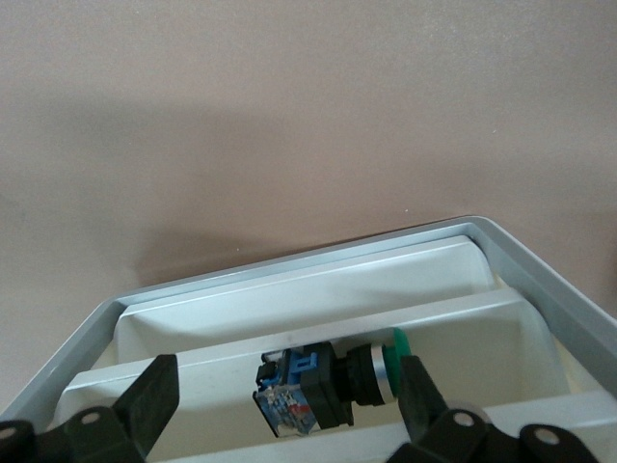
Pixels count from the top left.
Pick the farther one: the point at [241, 313] or the green-capped button @ [328, 385]. Answer: The point at [241, 313]
